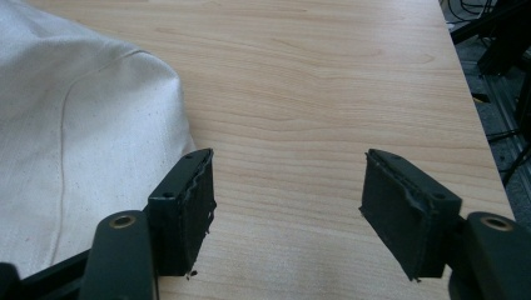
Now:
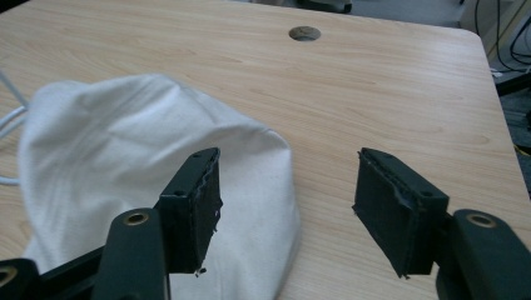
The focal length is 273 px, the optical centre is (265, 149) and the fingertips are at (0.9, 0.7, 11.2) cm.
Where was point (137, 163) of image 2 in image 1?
out of view
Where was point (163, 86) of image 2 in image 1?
out of view
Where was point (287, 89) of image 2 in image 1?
[200, 25]
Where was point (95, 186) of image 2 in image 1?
out of view
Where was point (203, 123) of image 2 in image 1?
[14, 34]
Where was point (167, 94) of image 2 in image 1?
out of view
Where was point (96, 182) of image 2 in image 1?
out of view
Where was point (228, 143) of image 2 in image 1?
[86, 73]
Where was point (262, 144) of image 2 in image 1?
[137, 73]
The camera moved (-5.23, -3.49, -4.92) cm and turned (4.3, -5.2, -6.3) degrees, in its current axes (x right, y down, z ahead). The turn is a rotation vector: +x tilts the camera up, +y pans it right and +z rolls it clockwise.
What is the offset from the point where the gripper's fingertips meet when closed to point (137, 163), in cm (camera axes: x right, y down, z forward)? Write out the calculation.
Match in image 1: out of view, so can't triangulate
Estimated depth ~ 17.6 cm
Right of the camera = (x - centre x) * depth / focal length = (137 - 265) * 17.6 / 273 = -8.3 cm
Down from the camera = (y - centre y) * depth / focal length = (163 - 149) * 17.6 / 273 = 0.9 cm
Offset = (right, down, depth) - fingertips = (-8.3, 0.9, 17.6) - (0.9, 0.7, 11.2) = (-9.2, 0.2, 6.4) cm
Between the fingers? no
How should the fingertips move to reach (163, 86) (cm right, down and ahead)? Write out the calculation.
Match in image 1: out of view, so can't triangulate
Estimated depth ~ 18.4 cm
Right of the camera = (x - centre x) * depth / focal length = (163 - 265) * 18.4 / 273 = -6.9 cm
Down from the camera = (y - centre y) * depth / focal length = (86 - 149) * 18.4 / 273 = -4.2 cm
Offset = (right, down, depth) - fingertips = (-6.9, -4.2, 18.4) - (0.9, 0.7, 11.2) = (-7.8, -4.9, 7.2) cm
Between the fingers? no
